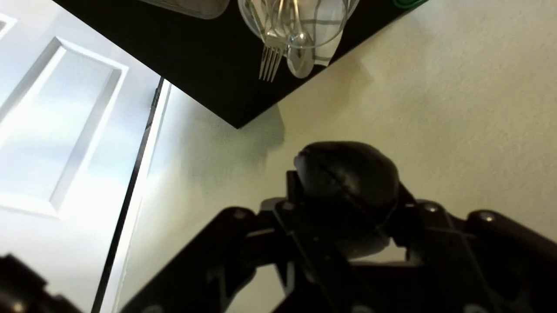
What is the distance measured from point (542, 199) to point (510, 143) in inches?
2.40

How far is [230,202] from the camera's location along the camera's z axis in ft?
1.872

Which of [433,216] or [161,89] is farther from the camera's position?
[161,89]

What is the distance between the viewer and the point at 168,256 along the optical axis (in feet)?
2.063

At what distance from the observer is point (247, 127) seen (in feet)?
2.115

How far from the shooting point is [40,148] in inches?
32.98

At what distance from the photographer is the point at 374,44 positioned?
1.641 feet

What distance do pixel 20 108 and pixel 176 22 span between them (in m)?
0.687

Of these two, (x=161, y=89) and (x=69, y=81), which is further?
(x=161, y=89)

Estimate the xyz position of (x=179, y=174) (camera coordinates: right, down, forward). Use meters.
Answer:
(-0.243, 0.041, 0.769)

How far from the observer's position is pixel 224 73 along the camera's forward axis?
54.3 cm

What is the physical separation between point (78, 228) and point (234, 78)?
56.7 centimetres

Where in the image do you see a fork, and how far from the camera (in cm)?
(274, 41), 37.1 cm

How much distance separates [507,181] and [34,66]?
1206 millimetres

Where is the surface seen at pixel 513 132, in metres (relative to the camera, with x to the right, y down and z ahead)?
(0.220, -0.024, 0.302)

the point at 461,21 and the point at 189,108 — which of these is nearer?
the point at 461,21

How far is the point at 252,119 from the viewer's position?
636 mm

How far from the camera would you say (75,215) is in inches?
31.31
